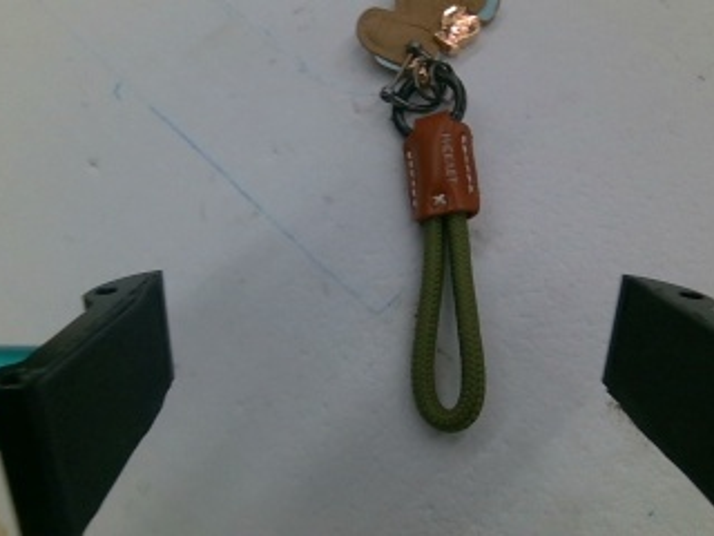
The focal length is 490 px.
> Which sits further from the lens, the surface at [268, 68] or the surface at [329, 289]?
the surface at [268, 68]
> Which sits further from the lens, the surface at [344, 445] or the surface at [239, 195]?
the surface at [239, 195]
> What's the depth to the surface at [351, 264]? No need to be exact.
17 cm
